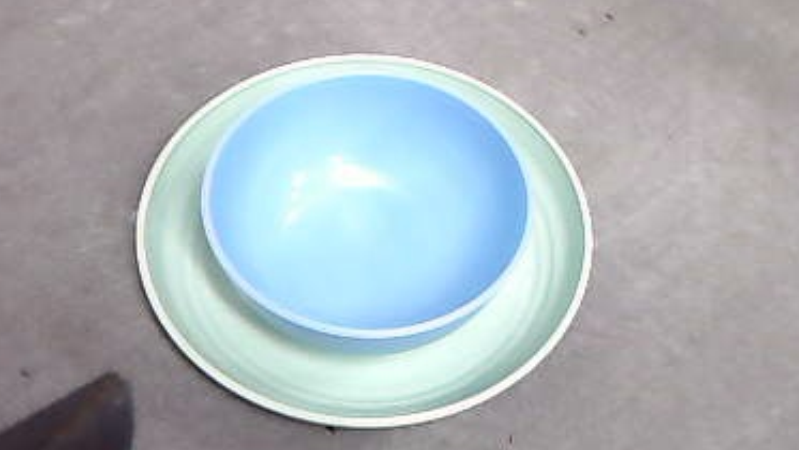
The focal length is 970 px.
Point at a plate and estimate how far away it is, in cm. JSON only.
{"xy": [300, 380], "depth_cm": 40.6}
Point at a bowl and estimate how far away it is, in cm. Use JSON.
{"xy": [363, 193], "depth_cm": 47.5}
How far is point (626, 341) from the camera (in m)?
0.44
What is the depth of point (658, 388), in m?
0.43
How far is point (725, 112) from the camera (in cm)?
54.4
